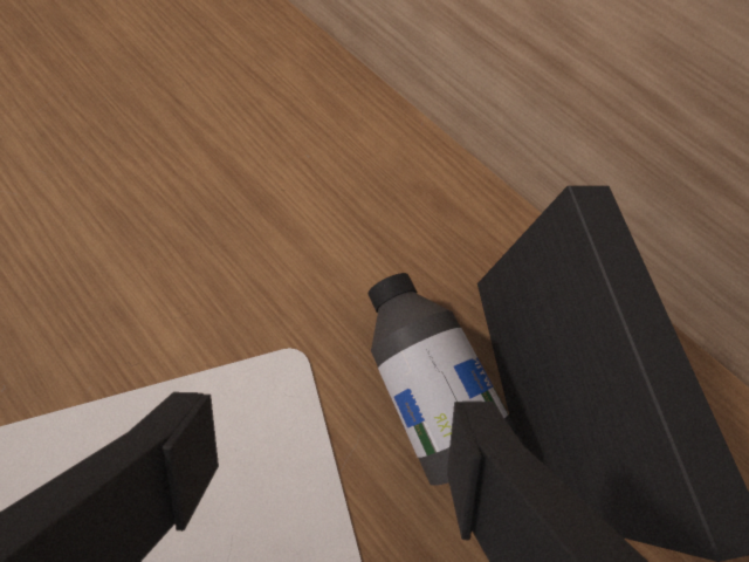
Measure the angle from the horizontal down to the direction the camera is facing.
64 degrees
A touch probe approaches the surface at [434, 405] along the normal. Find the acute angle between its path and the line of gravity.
32 degrees
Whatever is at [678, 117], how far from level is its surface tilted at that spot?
90 degrees
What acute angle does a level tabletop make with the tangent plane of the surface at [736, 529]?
0 degrees
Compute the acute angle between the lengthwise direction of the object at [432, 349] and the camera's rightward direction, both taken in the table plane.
66 degrees
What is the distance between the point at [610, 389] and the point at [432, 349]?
8 cm
